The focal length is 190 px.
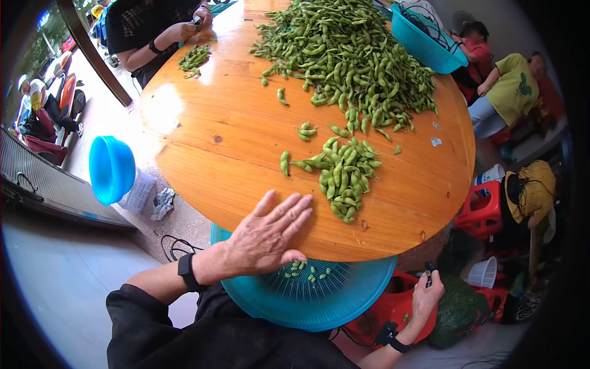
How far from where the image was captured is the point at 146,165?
1.104 m

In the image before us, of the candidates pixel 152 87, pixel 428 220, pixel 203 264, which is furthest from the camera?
pixel 152 87

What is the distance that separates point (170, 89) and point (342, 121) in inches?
17.72

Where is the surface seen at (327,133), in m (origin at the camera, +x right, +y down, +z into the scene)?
(0.087, -0.083, 0.379)

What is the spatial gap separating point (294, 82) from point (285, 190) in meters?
0.270

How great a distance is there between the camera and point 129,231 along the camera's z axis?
3.093 ft

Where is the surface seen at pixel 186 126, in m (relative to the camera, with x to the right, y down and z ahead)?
(-0.219, -0.106, 0.368)

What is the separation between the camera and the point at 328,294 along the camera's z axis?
0.416 meters

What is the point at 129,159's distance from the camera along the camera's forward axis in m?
0.782

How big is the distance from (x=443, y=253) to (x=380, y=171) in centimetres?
149.0

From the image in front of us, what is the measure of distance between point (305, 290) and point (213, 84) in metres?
0.589

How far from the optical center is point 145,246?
36.44 inches

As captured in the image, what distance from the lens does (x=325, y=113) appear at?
0.395m

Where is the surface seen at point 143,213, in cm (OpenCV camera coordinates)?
(-94.2, 26.3, 97.2)

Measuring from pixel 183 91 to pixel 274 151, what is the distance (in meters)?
0.299

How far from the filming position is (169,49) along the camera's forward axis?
0.567 m

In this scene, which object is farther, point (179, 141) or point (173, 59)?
point (173, 59)

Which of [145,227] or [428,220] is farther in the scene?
[145,227]

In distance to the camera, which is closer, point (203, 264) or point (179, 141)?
point (203, 264)

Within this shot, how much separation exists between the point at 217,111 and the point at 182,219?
882 mm

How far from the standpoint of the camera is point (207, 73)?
0.431 m

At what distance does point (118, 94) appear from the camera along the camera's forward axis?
4.200ft

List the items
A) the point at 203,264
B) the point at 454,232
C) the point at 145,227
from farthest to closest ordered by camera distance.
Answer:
1. the point at 454,232
2. the point at 145,227
3. the point at 203,264
